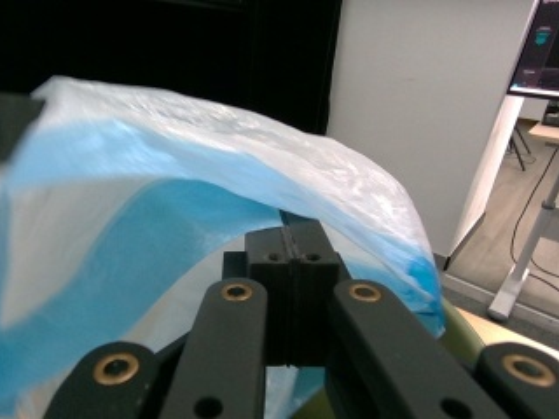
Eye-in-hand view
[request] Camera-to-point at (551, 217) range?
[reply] Approx. 5.4 feet.
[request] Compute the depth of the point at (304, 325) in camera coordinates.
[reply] Approx. 0.3 feet.
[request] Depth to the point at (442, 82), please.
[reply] Approx. 5.4 feet.
